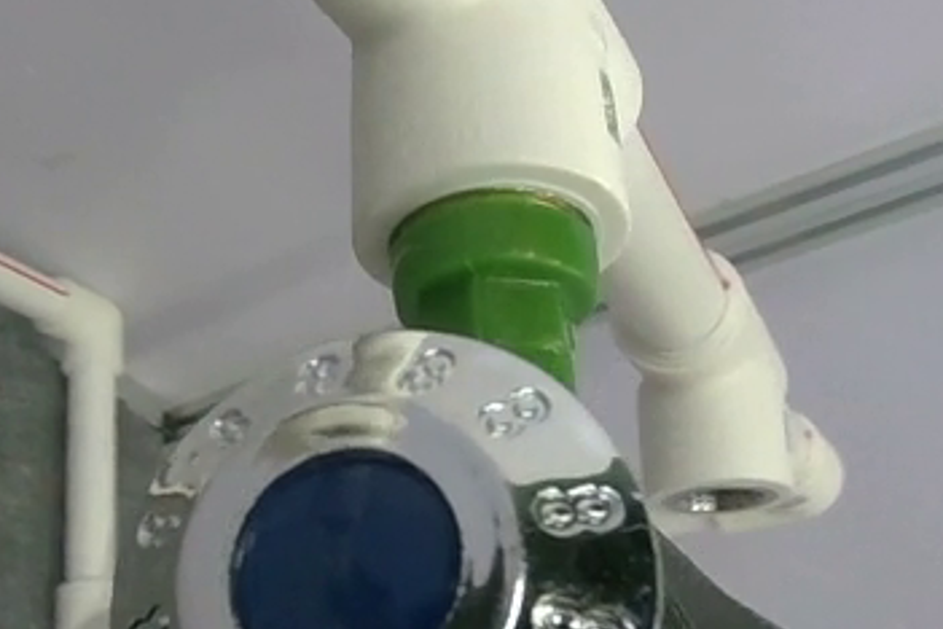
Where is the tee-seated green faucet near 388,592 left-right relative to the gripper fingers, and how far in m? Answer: 0.004 metres to the left.
